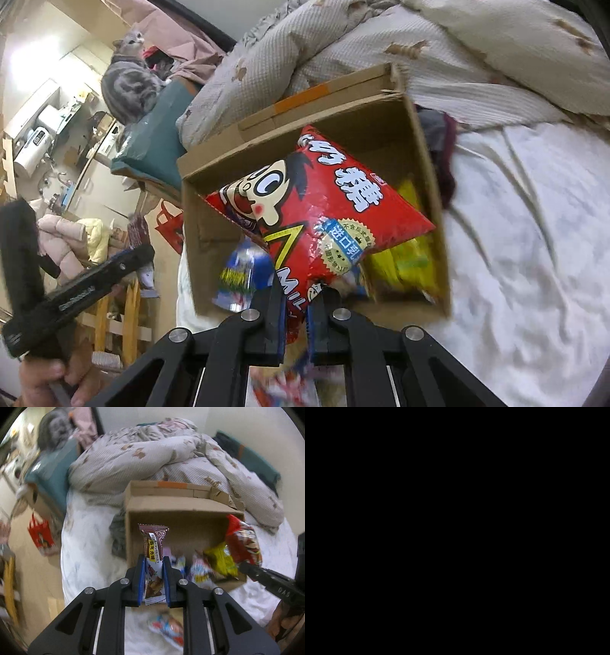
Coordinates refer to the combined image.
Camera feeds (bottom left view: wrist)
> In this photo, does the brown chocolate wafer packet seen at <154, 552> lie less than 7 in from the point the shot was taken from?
yes
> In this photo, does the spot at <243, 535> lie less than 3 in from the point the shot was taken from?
no
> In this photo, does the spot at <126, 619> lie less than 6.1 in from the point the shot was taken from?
no
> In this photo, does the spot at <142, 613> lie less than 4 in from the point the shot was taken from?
no
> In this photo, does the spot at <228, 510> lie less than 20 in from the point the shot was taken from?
yes
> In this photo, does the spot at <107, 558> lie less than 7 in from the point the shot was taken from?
no
